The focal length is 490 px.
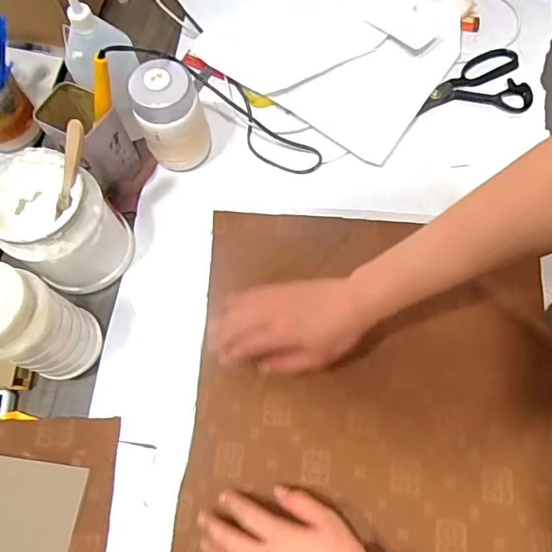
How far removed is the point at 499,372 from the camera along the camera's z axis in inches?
20.81

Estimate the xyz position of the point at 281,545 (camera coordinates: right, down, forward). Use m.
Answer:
(0.005, 0.228, 0.413)

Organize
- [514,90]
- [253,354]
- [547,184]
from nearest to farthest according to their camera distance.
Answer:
[547,184] < [253,354] < [514,90]

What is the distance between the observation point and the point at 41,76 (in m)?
0.679

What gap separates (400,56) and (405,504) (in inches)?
22.22

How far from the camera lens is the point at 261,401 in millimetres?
530

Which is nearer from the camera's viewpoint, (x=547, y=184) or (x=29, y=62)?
(x=547, y=184)

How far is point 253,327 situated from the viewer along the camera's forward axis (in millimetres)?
477

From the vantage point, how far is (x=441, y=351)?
54.0 cm

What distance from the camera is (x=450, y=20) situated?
68.4 cm

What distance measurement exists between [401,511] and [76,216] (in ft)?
1.418

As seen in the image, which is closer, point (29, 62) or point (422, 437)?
point (422, 437)

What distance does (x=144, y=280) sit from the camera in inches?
23.11

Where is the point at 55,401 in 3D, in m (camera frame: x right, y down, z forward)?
(-0.246, 0.140, 0.545)

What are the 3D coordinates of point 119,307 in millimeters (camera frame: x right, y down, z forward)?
(-184, 38, 575)

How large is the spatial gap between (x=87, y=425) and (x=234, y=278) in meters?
0.226

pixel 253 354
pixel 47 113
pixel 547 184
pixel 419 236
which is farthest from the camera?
pixel 47 113

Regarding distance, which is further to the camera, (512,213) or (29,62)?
(29,62)

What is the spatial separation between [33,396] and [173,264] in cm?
21.3

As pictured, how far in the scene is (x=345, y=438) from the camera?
0.515 metres

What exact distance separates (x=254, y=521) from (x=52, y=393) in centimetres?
27.1

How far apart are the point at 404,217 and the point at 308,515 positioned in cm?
34.5

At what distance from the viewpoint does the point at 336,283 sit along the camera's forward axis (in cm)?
46.7
